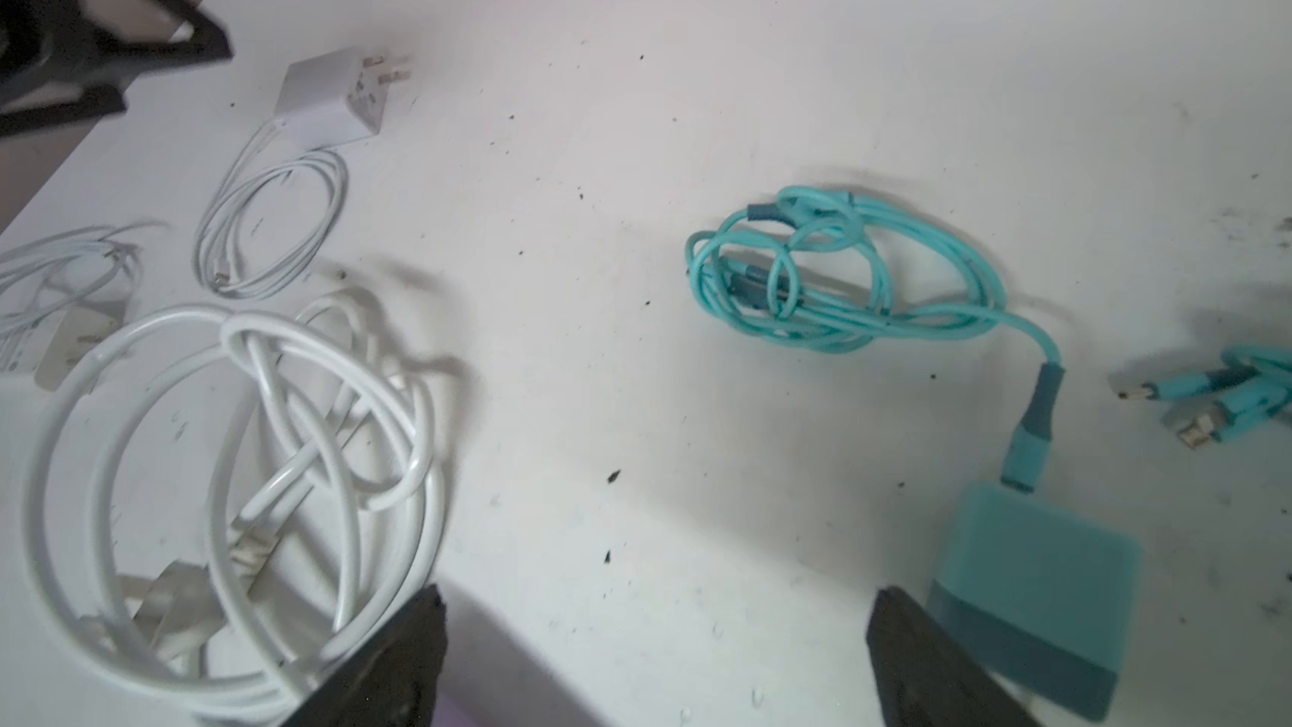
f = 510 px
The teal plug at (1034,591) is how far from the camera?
137 mm
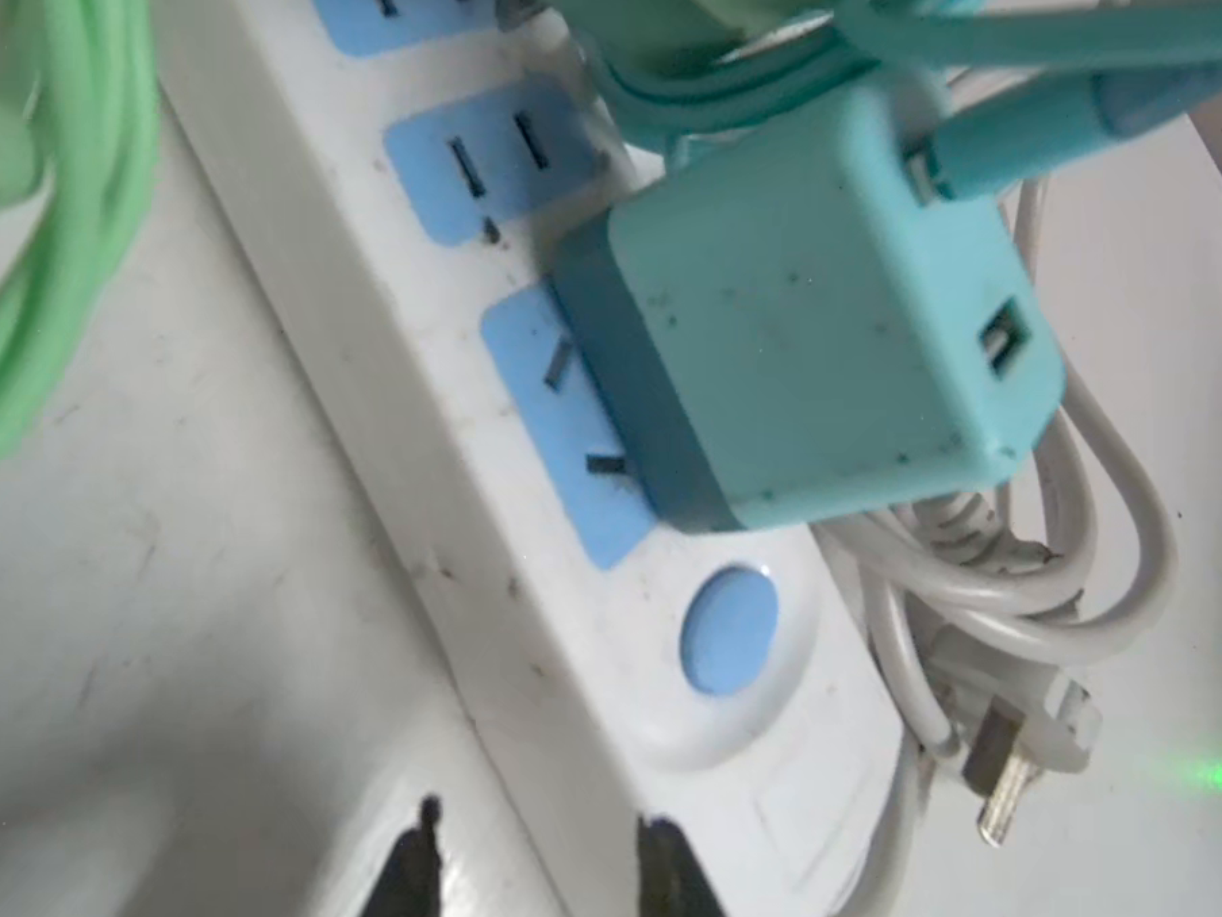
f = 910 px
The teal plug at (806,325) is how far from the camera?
95 mm
